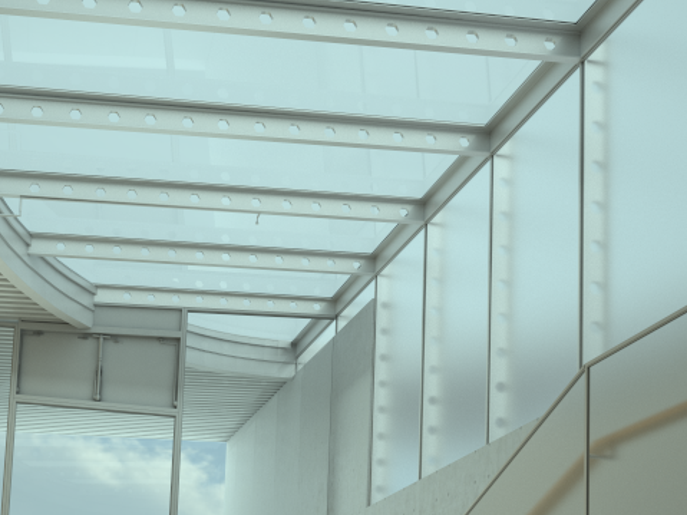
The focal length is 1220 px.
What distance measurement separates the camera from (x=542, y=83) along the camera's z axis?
400 inches

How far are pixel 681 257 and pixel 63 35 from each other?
466cm

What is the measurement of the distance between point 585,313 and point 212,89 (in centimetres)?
353

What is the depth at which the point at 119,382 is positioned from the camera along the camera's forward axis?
14772 millimetres

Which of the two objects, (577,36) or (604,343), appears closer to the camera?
(604,343)

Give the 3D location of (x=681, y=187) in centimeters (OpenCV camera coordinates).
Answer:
(204, -39, 779)

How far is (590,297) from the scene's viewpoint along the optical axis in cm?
876

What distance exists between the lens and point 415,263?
505 inches

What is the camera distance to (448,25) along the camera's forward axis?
9.33 m

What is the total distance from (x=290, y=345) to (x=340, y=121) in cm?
520

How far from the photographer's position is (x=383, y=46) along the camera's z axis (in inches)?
362

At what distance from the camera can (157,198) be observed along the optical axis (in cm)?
1197

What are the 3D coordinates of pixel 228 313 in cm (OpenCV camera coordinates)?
(-143, 70, 1539)

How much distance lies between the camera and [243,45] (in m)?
9.57

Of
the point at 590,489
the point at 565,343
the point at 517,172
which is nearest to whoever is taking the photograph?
the point at 590,489

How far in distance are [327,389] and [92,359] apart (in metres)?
2.95

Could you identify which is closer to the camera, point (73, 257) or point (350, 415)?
point (73, 257)

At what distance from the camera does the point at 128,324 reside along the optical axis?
49.2ft

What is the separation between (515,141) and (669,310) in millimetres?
3241

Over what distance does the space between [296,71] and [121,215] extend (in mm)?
3544

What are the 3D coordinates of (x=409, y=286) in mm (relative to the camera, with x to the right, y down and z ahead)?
(678, 317, 12916)

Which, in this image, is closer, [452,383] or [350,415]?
[452,383]

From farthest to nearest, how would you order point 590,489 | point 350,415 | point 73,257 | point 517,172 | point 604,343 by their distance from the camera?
1. point 350,415
2. point 73,257
3. point 517,172
4. point 604,343
5. point 590,489
